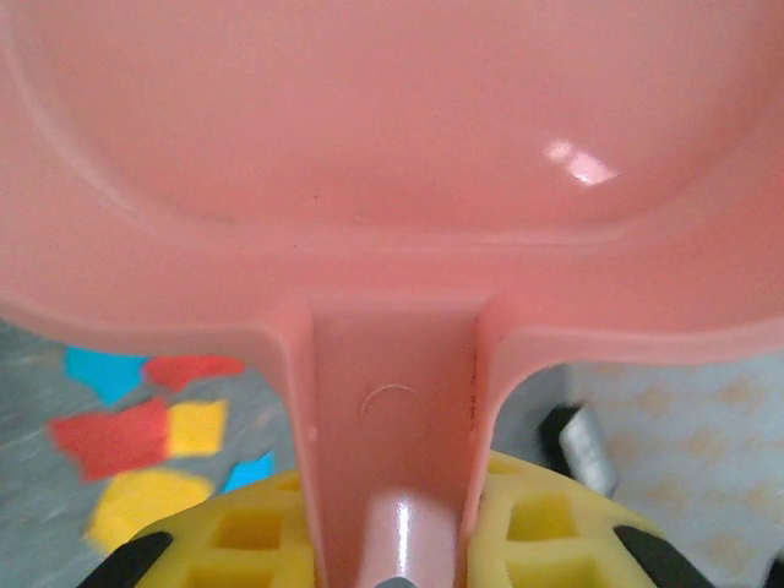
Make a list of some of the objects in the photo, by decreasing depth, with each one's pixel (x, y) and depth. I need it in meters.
black and silver object: [571, 437]; 0.700 m
blue paper piece: [245, 473]; 0.401 m
yellow paper piece: [195, 428]; 0.382 m
red paper piece: [174, 373]; 0.381 m
blue paper piece: [110, 376]; 0.351 m
yellow paper piece: [132, 501]; 0.342 m
red paper piece: [103, 444]; 0.338 m

